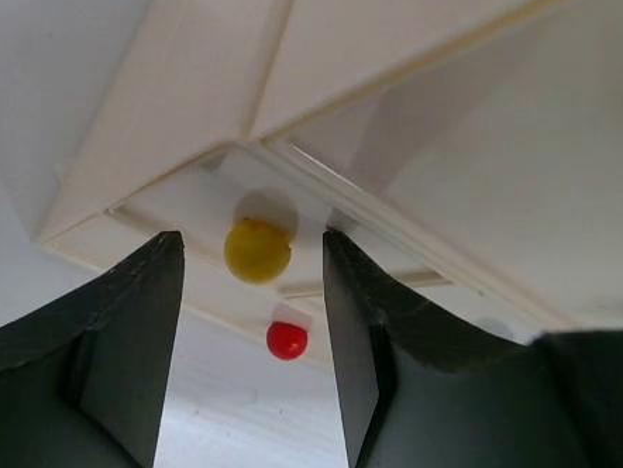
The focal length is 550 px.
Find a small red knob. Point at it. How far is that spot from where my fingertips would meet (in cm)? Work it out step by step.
Where the fingertips would meet: at (248, 242), depth: about 14.9 cm
Small red knob: at (286, 340), depth: about 24.8 cm
Forward = object depth - fingertip depth = 24.8 - 14.9 = 9.9 cm
Right of the fingertips: about 1.3 cm
Down from the fingertips: about 5.5 cm
Distance = sqrt(forward^2 + right^2 + down^2) = sqrt(9.9^2 + 1.3^2 + 5.5^2) = 11.4 cm
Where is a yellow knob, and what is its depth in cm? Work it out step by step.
Position in the image: (255, 251)
Opposite edges: (224, 250), (291, 250)
Size in the image = 291 - 224 = 67 px
True size: about 1.8 cm
Depth = focal length * true size / size in the image = 550 * 1.8 / 67 = 14.8 cm
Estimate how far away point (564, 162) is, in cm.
8.9
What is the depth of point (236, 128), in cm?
10.7
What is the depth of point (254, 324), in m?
0.259
